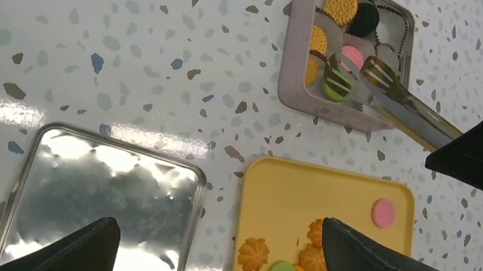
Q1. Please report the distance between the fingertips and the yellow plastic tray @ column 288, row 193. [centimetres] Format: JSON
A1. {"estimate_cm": 33.0}

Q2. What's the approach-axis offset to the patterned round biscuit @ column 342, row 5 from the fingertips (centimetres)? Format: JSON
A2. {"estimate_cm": 40.7}

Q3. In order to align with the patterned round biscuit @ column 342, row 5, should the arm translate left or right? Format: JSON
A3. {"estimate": "right"}

